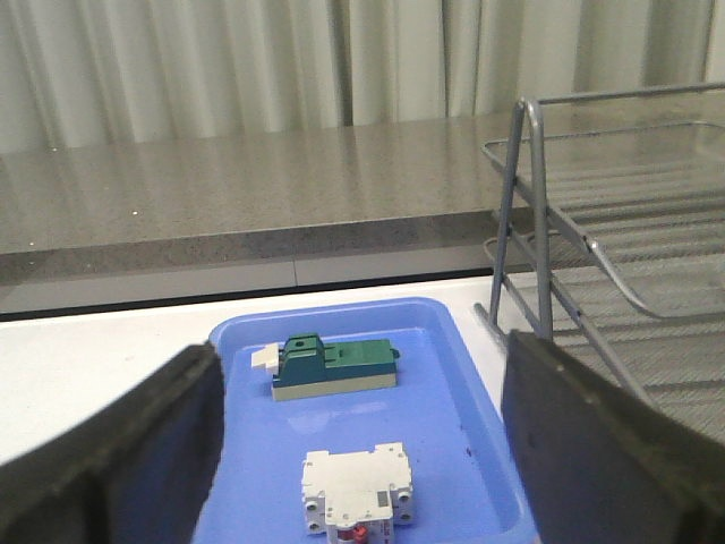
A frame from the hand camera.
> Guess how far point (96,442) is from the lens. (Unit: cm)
Estimated at 7 centimeters.
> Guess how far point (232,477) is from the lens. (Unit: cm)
Estimated at 45 centimeters.
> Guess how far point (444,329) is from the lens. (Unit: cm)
Estimated at 58 centimeters.
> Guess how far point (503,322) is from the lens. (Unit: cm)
Estimated at 63 centimeters.
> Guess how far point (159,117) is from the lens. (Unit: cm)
Estimated at 119 centimeters.
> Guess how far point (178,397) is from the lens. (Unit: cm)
Estimated at 9 centimeters.
